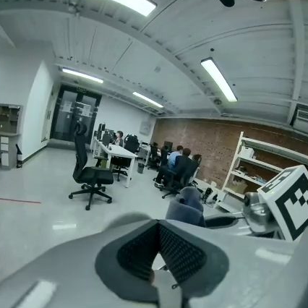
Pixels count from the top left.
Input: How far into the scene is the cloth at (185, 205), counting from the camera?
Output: 0.15 meters
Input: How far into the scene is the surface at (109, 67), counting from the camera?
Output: 2.60 meters
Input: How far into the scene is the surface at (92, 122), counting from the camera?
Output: 4.52 meters
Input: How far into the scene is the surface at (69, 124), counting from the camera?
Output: 3.97 meters
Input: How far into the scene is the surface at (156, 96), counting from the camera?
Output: 3.95 meters
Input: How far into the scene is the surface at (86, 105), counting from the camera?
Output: 4.21 meters
